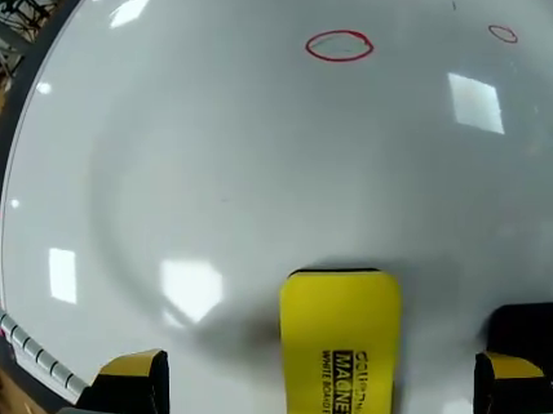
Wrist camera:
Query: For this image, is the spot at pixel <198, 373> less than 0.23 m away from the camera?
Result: yes
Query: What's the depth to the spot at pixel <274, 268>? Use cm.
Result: approx. 13.1 cm
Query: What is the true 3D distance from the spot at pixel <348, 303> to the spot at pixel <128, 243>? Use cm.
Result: approx. 12.9 cm
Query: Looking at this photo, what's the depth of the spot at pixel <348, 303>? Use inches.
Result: approx. 3.9 in
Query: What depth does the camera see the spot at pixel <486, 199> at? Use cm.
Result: approx. 11.9 cm
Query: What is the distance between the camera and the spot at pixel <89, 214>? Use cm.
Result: approx. 15.6 cm
